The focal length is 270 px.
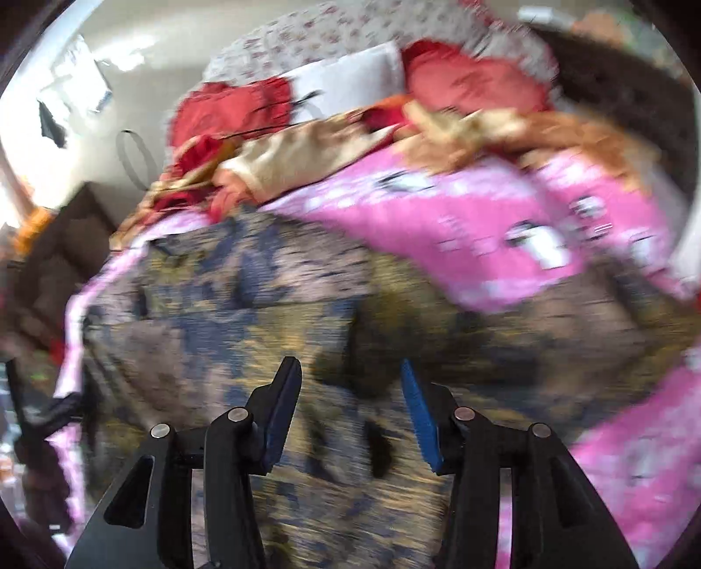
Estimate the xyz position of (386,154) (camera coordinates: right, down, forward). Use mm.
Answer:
(38, -155, 269)

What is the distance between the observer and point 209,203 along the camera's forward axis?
0.906 ft

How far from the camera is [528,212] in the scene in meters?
0.178

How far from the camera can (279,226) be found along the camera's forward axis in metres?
0.193

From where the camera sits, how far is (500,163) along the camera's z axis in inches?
9.80

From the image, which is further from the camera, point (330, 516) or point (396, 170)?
point (396, 170)

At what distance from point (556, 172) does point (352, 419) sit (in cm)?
39.6

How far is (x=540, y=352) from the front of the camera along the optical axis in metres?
0.107

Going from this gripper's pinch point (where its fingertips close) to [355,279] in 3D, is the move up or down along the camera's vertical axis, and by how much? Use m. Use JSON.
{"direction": "up", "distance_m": 0.045}

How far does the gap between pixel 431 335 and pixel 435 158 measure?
0.616 ft

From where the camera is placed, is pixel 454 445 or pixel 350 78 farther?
pixel 350 78

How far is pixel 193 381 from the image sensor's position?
0.171 meters

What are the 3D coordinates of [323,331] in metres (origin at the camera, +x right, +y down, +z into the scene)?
(-0.016, 0.020, 0.149)

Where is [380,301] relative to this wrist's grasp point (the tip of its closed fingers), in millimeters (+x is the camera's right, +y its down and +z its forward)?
(14, -33, 15)

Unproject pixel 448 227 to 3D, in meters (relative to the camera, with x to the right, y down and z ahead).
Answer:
(0.073, -0.051, 0.189)

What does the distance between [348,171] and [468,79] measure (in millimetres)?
520

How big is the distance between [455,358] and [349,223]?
0.131 meters

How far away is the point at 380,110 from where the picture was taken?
0.297m

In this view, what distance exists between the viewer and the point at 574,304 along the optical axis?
0.105 meters

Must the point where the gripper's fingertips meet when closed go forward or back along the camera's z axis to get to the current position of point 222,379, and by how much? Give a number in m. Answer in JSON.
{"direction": "forward", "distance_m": 0.035}

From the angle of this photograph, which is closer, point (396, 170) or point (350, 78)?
point (396, 170)

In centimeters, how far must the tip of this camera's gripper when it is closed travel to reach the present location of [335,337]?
2.3

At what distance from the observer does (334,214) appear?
0.220 m

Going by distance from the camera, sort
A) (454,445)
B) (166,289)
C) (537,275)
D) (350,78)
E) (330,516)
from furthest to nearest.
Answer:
(350,78) > (166,289) > (537,275) > (330,516) > (454,445)

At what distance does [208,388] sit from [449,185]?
249 millimetres

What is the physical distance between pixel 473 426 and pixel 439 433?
11 millimetres

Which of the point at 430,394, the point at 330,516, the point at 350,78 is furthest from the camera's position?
the point at 350,78
